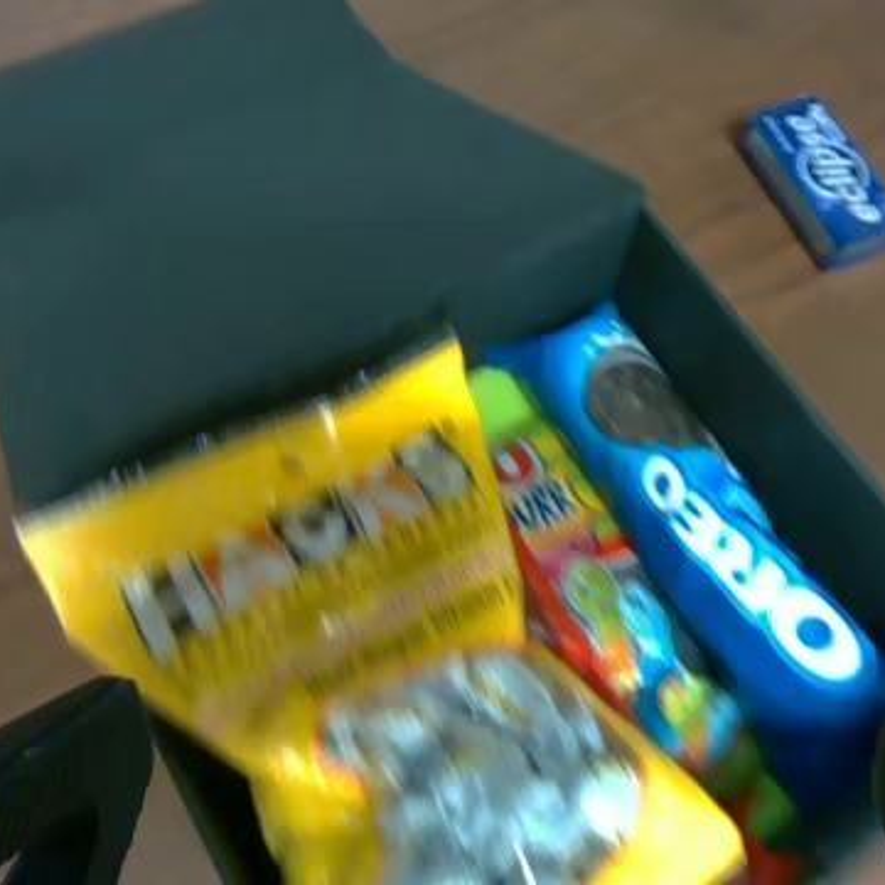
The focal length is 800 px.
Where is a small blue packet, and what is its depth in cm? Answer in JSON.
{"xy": [841, 210], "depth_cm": 33.7}
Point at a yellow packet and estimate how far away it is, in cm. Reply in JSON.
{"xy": [286, 581], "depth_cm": 18.9}
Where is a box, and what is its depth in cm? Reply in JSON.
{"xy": [232, 197], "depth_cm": 29.1}
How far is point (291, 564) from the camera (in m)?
0.190
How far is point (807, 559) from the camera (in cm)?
26.1
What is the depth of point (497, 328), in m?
0.266
